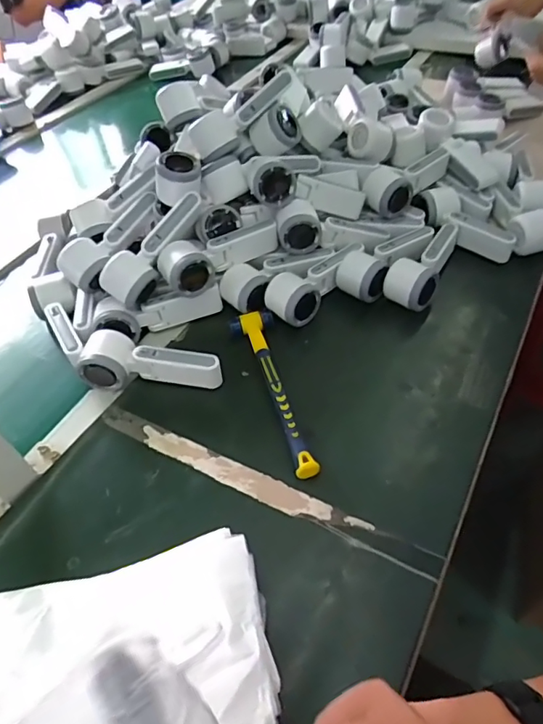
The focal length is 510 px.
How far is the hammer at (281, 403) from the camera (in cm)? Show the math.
Edges: (248, 312), (302, 480)
Physical size across the line of sight ≈ 20.7 cm
Apparent size = √((302 − 248)² + (480 − 312)²) = 176 px
Depth = focal length × physical size / apparent size = 510 × 20.7 / 176 = 60.0 cm
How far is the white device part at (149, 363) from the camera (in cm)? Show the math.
Edges: (75, 363), (220, 363)
Physical size across the line of sight ≈ 17.2 cm
Apparent size = 220 − 75 = 145 px
Depth = focal length × physical size / apparent size = 510 × 17.2 / 145 = 60.5 cm
